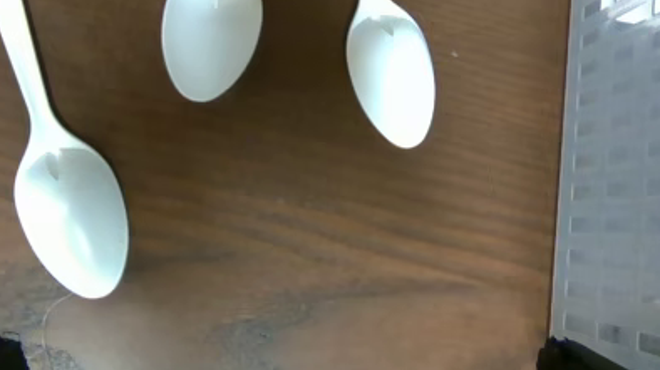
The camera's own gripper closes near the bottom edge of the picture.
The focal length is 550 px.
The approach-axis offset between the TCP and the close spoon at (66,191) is 4 in.
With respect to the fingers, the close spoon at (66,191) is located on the left.
